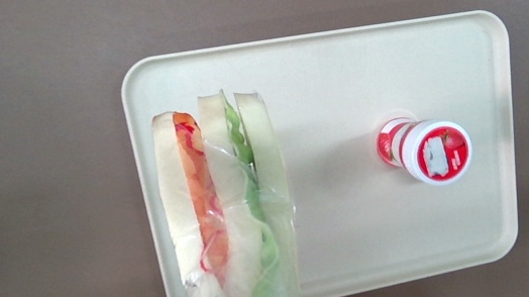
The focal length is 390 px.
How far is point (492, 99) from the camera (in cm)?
40.9
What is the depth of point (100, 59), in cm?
35.0
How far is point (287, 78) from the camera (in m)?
0.374
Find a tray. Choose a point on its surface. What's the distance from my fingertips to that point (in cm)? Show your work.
Where the fingertips would meet: at (245, 289), depth ~ 16.3 cm
Tray: at (376, 228), depth ~ 41.2 cm
Ahead = object depth - fingertip depth = 41.2 - 16.3 = 24.9 cm
Right of the fingertips ~ 11.9 cm
Down from the fingertips ~ 1.6 cm
Total distance = sqrt(ahead**2 + right**2 + down**2) = sqrt(24.9**2 + 11.9**2 + 1.6**2) = 27.6 cm
